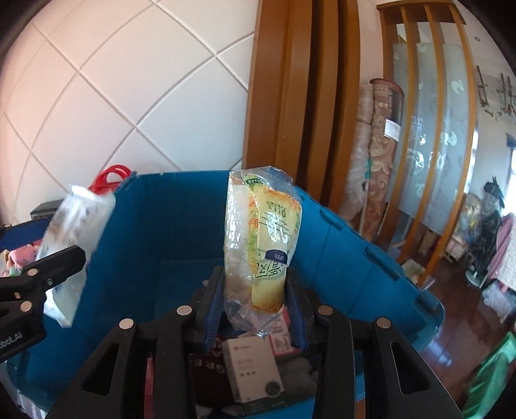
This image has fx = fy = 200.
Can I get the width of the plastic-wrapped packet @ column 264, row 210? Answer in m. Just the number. 0.04
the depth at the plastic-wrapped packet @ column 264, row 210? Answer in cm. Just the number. 11
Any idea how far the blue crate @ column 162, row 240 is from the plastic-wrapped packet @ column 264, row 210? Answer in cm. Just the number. 55
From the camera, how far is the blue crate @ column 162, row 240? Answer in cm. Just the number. 56
